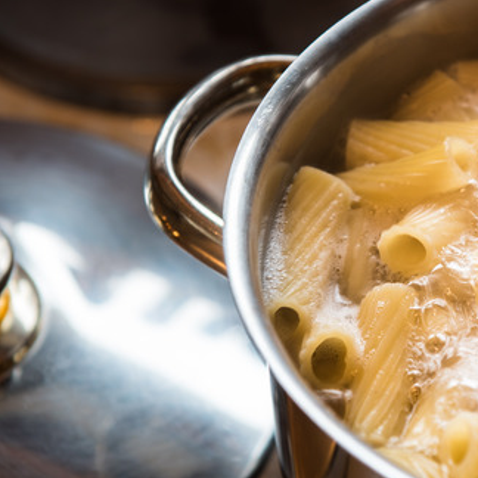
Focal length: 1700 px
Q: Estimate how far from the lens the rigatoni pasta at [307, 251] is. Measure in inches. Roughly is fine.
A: 16 in
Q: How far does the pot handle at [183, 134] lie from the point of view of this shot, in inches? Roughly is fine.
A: 16 in
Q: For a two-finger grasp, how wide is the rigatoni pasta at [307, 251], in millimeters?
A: 13 mm
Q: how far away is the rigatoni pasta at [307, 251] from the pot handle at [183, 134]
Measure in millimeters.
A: 40 mm
